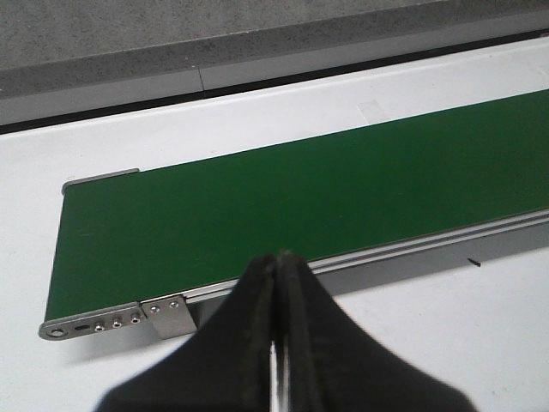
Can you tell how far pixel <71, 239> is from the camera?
38.5 centimetres from the camera.
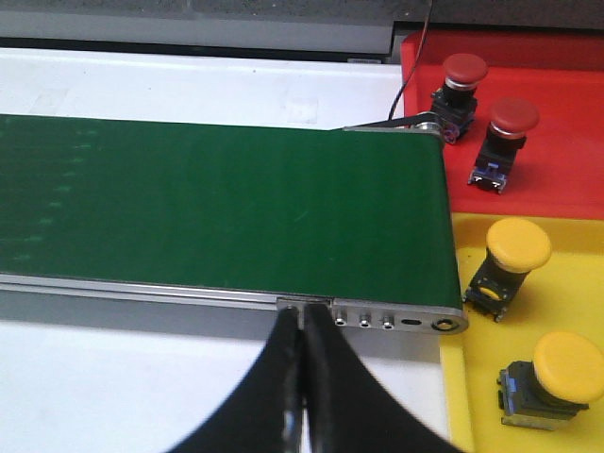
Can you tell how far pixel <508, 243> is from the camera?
28.9 centimetres from the camera.
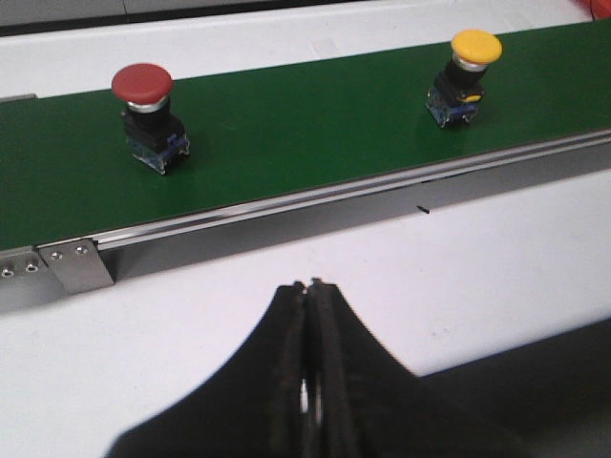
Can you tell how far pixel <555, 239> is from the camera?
42.8 centimetres from the camera.
